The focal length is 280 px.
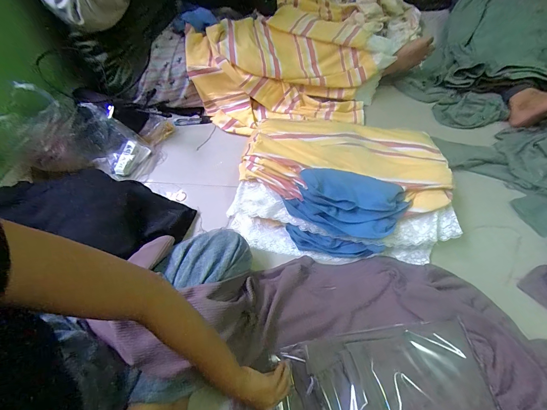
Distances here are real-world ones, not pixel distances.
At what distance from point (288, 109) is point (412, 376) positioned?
70.7cm

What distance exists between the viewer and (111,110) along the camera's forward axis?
0.688m

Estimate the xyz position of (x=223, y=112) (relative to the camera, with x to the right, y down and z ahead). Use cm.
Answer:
(-15.0, -27.8, 82.6)

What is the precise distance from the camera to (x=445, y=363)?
45.6cm

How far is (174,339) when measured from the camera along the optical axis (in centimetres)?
32.8

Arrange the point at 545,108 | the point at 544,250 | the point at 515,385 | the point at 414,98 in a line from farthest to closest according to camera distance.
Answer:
1. the point at 414,98
2. the point at 545,108
3. the point at 544,250
4. the point at 515,385

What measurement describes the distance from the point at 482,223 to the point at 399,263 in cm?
24.2

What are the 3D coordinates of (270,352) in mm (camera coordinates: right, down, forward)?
(-6, 258, 484)

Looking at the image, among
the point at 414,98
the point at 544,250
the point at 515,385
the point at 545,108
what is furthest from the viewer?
the point at 414,98

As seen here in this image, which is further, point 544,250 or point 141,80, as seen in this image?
point 141,80

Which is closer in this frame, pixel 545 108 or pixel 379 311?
pixel 379 311

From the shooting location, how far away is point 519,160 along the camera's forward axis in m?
0.717

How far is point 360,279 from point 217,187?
411mm

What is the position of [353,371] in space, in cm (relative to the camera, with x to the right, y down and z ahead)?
(13.2, 27.6, 45.9)

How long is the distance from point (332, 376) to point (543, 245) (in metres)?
0.557

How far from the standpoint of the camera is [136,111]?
735 mm

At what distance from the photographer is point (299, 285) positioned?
0.563m

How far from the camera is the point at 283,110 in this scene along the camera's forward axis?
83.7cm

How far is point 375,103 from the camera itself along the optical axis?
861 millimetres

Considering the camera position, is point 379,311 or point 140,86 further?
point 140,86

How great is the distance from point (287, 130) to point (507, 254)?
0.554 meters

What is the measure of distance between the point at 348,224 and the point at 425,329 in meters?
0.229

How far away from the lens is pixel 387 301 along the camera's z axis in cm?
53.4
